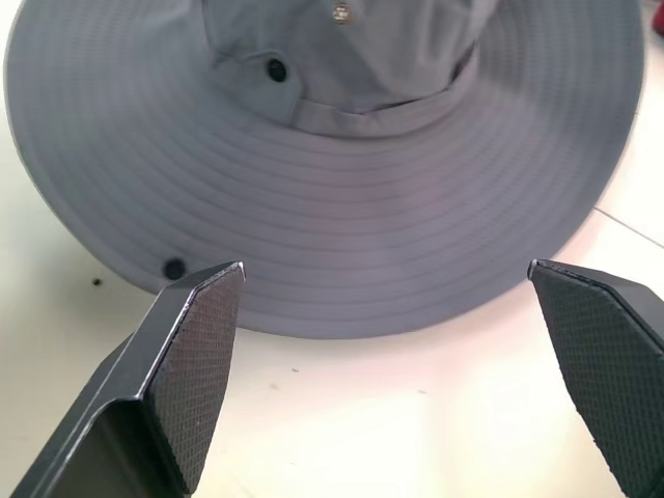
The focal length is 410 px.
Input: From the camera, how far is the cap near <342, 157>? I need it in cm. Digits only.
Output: 16.3
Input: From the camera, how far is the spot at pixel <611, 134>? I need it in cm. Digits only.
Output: 17.6
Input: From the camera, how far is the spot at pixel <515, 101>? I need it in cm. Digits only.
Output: 18.6
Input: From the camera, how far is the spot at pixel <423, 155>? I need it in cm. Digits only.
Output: 16.9
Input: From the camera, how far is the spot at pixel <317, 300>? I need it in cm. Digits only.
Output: 14.5
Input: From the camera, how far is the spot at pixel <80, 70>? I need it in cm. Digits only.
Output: 16.3
